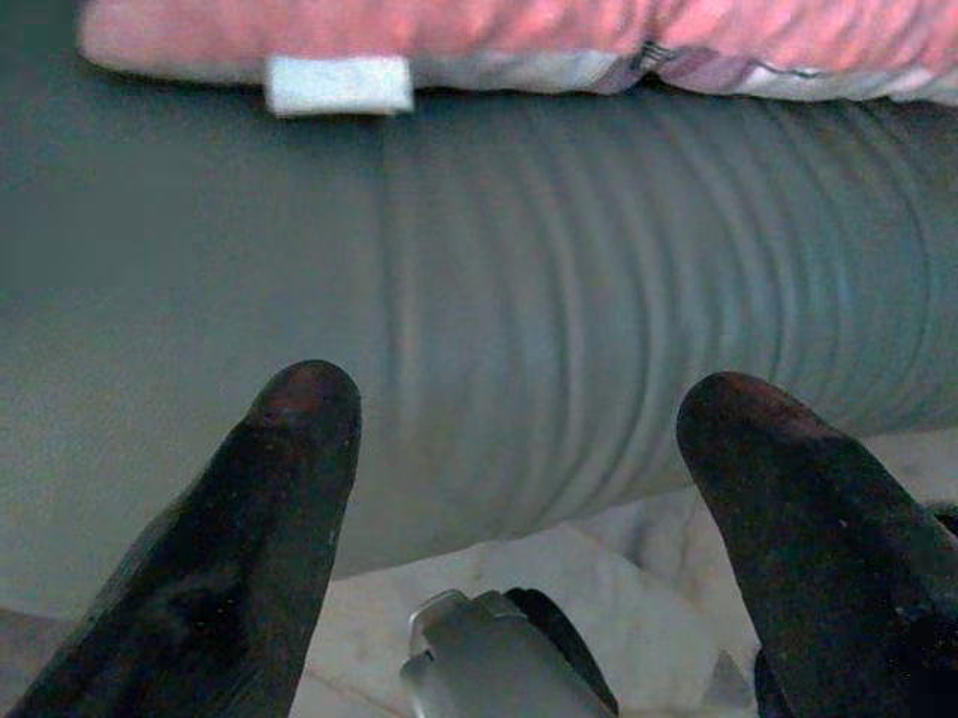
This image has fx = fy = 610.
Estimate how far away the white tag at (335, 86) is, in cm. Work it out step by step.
Real size ≈ 4.9 cm
Opposite edges: (265, 86), (410, 86)
Size in the image = 410 - 265 = 145 px
Distance = focal length * real size / size in the image = 610 * 4.9 / 145 = 20.6 cm
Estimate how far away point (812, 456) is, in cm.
7.2
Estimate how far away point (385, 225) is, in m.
0.210
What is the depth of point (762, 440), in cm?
8.0
